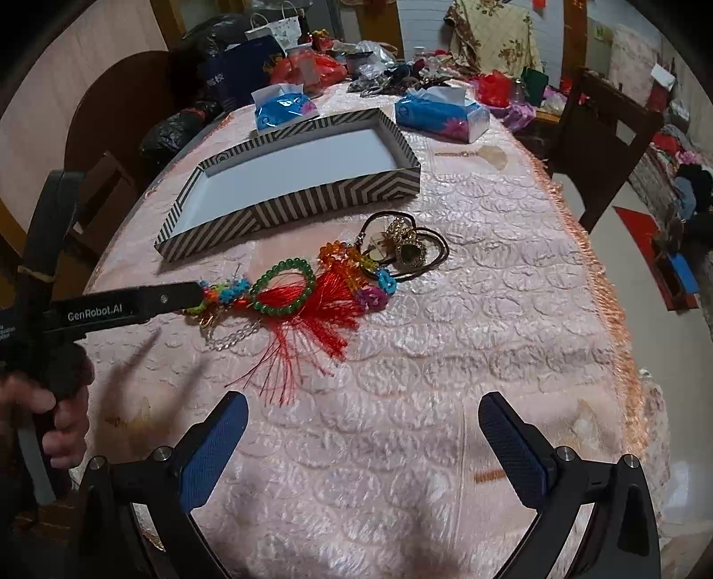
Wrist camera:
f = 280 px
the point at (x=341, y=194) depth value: 26.2 centimetres
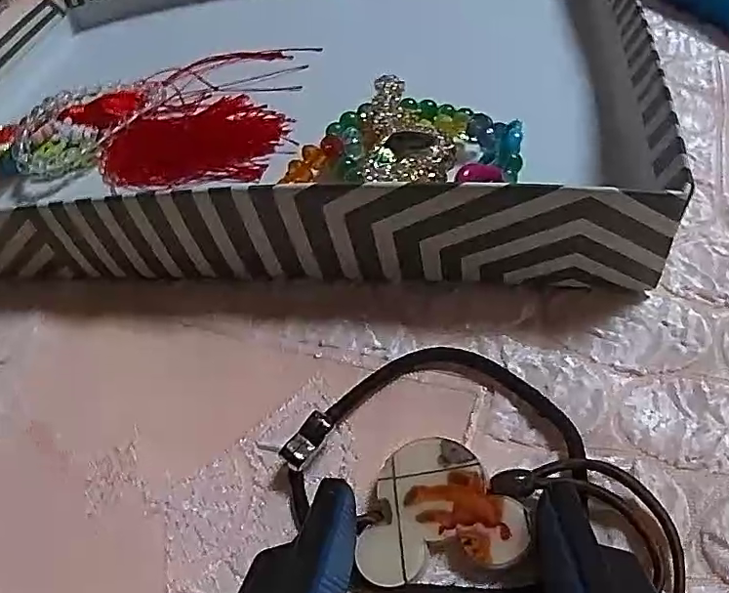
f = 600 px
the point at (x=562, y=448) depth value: 12.6 centimetres
